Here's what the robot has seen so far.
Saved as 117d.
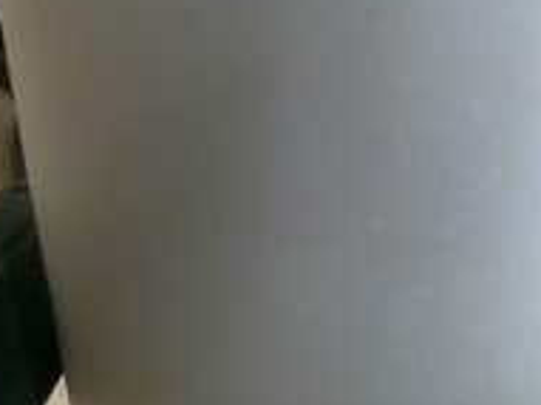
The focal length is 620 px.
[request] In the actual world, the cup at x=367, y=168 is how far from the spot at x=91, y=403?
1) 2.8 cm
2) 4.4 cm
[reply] 2
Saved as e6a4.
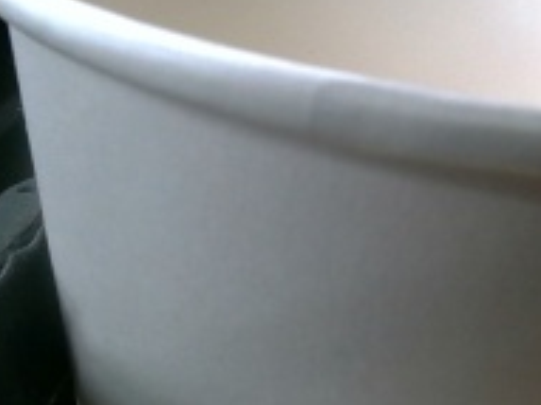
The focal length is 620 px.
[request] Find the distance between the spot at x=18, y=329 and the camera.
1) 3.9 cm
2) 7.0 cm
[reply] 2
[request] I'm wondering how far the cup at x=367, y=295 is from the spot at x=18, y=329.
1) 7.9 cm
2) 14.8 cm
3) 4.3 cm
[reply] 3
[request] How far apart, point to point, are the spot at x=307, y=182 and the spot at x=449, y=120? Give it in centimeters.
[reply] 1.1 cm.
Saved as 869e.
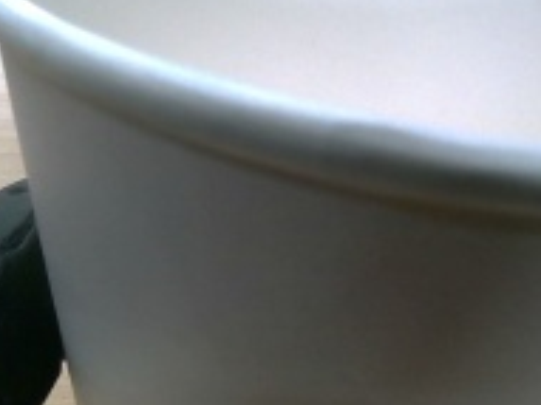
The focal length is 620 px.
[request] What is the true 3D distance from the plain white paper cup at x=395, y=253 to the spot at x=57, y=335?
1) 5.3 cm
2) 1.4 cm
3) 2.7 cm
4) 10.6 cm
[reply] 1
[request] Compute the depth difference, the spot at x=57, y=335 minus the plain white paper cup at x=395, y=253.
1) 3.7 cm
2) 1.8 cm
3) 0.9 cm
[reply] 1
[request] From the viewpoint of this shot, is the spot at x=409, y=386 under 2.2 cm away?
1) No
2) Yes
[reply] 1
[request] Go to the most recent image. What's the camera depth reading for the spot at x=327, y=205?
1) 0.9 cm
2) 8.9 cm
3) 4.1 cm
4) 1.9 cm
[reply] 3
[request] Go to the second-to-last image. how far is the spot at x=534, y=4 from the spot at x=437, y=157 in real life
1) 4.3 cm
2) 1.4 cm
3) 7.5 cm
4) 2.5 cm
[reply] 3
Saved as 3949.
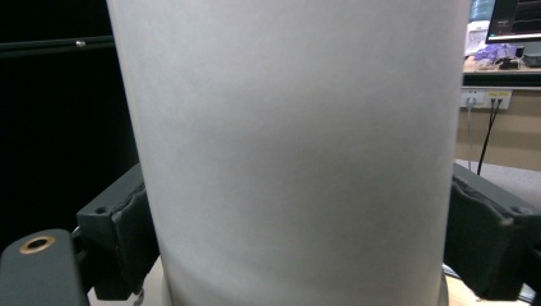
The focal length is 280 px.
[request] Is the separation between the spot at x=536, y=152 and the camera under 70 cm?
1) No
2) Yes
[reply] 1
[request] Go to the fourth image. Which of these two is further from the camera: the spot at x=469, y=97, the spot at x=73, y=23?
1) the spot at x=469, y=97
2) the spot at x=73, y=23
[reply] 1
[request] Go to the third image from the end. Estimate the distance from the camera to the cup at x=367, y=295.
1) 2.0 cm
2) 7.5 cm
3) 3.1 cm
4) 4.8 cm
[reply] 4
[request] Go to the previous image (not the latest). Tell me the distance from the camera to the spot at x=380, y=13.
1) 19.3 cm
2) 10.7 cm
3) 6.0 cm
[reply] 2
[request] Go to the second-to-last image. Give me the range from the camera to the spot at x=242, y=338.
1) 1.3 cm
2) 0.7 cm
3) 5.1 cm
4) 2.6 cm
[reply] 3
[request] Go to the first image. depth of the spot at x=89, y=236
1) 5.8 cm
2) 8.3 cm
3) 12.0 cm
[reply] 1
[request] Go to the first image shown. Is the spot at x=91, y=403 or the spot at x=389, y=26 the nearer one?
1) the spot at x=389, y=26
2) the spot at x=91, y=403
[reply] 1
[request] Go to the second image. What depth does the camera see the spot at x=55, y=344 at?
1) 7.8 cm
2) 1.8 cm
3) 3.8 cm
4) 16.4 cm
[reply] 1
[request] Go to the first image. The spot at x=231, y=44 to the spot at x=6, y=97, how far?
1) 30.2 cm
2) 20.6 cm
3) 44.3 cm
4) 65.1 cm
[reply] 2
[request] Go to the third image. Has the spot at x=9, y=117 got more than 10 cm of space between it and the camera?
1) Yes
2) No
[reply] 1
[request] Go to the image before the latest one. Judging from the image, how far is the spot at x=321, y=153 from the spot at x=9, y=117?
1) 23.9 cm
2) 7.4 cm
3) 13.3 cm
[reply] 1
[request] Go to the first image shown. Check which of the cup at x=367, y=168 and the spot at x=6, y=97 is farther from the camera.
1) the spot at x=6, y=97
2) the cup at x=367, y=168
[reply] 1
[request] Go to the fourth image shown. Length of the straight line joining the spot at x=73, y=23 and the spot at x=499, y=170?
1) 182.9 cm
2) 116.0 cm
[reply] 1
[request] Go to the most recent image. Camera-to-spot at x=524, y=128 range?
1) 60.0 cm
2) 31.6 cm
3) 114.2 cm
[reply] 3
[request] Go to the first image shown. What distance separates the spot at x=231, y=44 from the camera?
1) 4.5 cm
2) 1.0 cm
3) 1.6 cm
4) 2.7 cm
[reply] 1
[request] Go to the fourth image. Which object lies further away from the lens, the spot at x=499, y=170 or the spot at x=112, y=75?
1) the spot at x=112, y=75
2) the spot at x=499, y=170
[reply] 2
